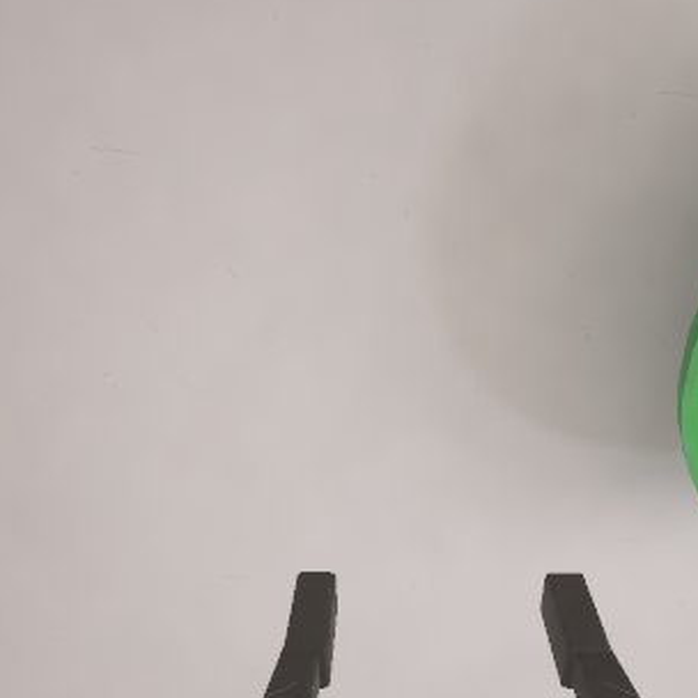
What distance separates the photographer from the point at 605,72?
0.651 feet

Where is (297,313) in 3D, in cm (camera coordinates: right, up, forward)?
(-1.8, 1.1, 23.0)

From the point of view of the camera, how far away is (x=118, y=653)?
295mm

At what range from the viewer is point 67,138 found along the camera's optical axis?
212 millimetres

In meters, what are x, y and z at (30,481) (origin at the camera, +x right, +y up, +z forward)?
(-0.125, -0.054, 0.259)

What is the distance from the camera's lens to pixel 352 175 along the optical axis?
212mm

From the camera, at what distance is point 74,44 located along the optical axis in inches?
7.96

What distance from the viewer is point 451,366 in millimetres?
236

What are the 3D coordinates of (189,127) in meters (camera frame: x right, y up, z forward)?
(-0.048, 0.066, 0.209)

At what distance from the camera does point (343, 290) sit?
22.6 cm

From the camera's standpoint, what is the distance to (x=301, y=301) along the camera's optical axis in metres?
0.23

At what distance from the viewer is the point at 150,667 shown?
0.977ft
